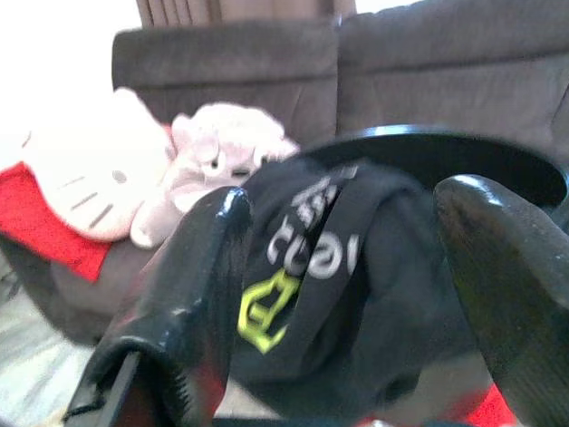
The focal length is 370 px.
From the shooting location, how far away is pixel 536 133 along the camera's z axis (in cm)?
90.6

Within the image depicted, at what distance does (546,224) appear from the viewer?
6.9cm

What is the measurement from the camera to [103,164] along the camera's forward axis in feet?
2.64

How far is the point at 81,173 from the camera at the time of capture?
0.78 meters

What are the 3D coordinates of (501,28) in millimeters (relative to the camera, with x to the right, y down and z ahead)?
(544, -463, 907)

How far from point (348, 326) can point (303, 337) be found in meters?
0.03

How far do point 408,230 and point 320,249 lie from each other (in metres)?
0.06

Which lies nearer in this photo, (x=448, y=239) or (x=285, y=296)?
(x=448, y=239)

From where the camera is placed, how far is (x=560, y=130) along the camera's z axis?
895 mm

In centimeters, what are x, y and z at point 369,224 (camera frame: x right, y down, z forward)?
(5.1, 0.6, 21.9)

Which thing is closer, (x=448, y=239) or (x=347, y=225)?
(x=448, y=239)

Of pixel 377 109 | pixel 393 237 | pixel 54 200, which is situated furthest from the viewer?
pixel 377 109

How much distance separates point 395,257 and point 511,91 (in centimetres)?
93.3

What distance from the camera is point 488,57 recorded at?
92.9cm

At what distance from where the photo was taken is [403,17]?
3.210 feet

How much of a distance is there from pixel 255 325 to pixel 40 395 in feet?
3.48

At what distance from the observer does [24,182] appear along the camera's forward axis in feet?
2.73
